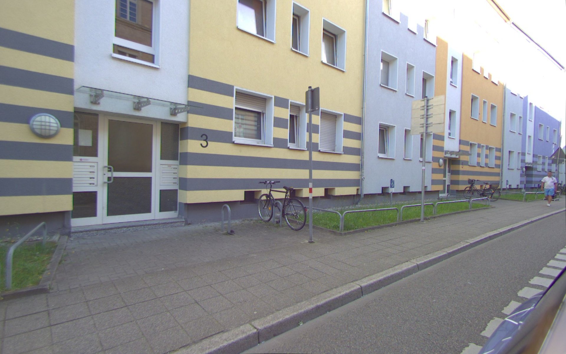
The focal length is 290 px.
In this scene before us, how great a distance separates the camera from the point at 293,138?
943 cm

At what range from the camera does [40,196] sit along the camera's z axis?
4862 mm

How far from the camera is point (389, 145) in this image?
12615mm

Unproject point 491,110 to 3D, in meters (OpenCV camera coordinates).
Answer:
(13.97, -3.98, 19.22)

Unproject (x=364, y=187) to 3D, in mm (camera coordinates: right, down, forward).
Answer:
(3222, 496, 11014)

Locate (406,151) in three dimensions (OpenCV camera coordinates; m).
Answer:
(5.85, -0.97, 13.50)

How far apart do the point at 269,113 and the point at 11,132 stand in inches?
213

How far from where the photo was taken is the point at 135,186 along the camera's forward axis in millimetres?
6210

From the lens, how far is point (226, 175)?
7.20 m

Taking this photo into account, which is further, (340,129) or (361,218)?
(340,129)

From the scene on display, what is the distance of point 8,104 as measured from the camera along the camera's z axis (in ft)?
15.0

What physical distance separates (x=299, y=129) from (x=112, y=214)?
18.3 feet

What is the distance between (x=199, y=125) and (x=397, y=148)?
895cm

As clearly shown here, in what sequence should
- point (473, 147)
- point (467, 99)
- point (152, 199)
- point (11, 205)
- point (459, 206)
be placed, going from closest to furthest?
point (11, 205) → point (152, 199) → point (459, 206) → point (467, 99) → point (473, 147)

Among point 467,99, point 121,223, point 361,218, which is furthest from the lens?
point 467,99

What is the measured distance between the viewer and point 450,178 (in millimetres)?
16739

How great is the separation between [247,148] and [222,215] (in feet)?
6.72

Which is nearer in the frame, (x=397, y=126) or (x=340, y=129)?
(x=340, y=129)

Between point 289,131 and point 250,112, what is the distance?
4.01ft

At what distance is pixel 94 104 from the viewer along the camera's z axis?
212 inches

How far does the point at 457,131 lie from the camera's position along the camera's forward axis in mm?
16236

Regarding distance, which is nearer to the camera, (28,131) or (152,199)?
(28,131)

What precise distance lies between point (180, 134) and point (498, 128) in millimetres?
21993
